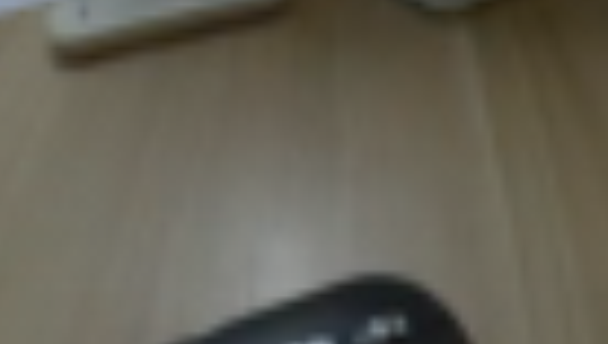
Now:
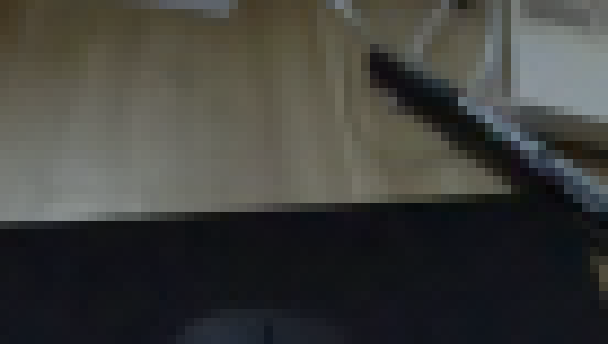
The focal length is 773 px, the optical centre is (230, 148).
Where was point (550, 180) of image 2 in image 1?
out of view
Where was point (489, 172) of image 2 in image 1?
out of view
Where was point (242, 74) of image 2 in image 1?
out of view
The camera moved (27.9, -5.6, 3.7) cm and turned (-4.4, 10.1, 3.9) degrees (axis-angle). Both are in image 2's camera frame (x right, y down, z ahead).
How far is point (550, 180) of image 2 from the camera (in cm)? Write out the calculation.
Same point in image 1: out of view, so can't triangulate
Estimated depth: about 26.0 cm
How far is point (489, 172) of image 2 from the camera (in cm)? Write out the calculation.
Same point in image 1: out of view, so can't triangulate
Estimated depth: about 28.1 cm
